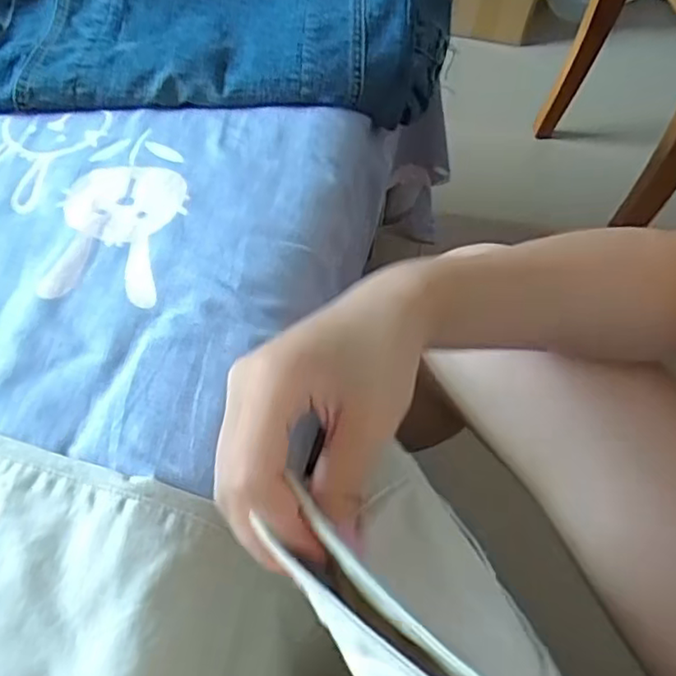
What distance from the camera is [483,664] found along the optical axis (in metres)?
0.234

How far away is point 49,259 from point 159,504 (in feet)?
0.592

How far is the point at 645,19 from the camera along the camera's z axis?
1436 mm

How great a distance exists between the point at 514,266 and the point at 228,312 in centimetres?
15.7

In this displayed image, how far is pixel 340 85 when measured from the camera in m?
0.496

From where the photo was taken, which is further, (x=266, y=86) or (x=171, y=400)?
(x=266, y=86)

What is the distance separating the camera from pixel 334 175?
471 mm

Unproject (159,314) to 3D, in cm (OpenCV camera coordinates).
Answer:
(-10.3, -1.4, 36.8)

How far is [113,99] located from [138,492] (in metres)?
0.314

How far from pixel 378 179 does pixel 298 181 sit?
115mm

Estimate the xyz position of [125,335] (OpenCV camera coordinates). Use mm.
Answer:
(-121, -2, 360)

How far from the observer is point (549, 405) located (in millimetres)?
394

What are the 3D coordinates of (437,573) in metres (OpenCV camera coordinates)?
(0.037, 0.090, 0.267)

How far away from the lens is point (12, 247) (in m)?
0.398

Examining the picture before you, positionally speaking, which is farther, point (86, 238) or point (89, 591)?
point (86, 238)

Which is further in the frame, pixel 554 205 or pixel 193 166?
pixel 554 205

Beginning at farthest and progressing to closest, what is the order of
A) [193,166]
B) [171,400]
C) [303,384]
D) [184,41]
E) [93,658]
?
[184,41], [193,166], [171,400], [93,658], [303,384]

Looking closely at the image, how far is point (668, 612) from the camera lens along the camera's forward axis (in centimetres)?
40.2

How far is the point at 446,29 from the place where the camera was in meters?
0.593

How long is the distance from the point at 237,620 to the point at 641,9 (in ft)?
5.035

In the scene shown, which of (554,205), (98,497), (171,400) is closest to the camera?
(98,497)

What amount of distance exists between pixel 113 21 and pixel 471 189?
744 mm

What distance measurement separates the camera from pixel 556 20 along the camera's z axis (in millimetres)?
1367
